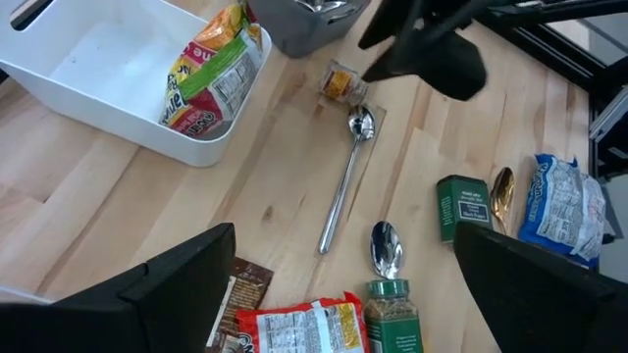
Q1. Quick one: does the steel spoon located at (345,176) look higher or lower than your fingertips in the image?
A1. higher

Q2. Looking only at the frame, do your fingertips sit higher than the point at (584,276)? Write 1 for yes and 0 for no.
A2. 1

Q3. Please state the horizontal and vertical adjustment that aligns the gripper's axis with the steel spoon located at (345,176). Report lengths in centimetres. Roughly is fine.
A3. right: 2, down: 7

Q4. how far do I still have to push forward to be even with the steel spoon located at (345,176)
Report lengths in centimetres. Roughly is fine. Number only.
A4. 26

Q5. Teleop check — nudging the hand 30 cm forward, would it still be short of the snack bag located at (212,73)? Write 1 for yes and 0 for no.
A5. 0

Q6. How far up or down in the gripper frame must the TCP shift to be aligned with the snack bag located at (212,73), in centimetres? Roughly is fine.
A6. up: 5

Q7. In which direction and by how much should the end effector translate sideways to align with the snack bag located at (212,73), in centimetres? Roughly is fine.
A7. left: 9

